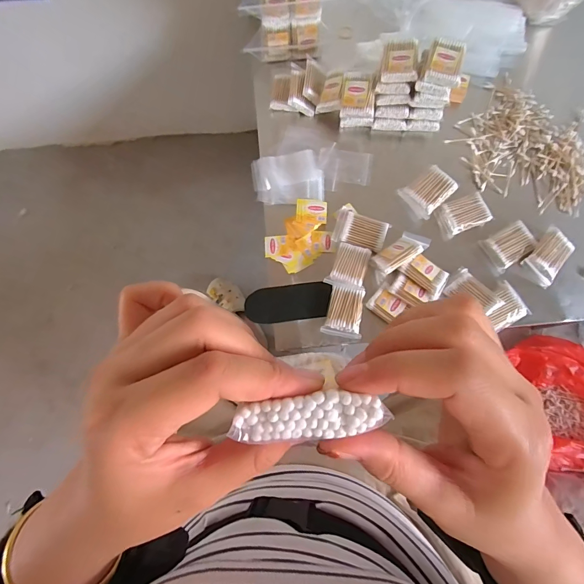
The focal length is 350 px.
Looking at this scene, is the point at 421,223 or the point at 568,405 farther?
the point at 568,405

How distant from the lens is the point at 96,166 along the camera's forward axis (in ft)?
3.723

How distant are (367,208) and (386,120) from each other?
159 mm

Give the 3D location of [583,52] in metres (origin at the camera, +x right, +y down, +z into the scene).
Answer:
(0.728, -0.599, 0.870)

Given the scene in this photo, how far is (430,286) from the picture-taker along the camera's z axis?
55.7 cm

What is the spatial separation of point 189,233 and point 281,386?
110.9 cm

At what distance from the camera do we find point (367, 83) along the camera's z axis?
23.44 inches

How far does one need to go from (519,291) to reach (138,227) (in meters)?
1.064

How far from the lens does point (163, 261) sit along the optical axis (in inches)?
45.57

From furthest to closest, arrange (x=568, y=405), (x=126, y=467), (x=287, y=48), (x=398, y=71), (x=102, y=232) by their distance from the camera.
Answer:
(x=102, y=232), (x=568, y=405), (x=287, y=48), (x=398, y=71), (x=126, y=467)

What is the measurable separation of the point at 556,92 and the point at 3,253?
5.686 ft

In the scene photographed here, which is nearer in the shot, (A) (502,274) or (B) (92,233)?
(A) (502,274)

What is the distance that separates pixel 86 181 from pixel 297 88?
0.838m

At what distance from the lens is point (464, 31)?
0.641 meters

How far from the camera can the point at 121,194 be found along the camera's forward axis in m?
1.142

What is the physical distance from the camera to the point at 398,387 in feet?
0.440

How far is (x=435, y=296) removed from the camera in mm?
567

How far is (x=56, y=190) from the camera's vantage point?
3.712 feet

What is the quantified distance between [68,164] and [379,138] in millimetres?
1008

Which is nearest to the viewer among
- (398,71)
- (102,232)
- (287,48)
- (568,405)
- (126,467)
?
(126,467)

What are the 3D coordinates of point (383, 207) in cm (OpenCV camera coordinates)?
(16.8, -15.5, 64.3)

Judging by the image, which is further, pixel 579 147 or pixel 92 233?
pixel 92 233

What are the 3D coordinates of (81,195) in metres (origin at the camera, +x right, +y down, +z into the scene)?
(-0.681, -0.313, 1.127)
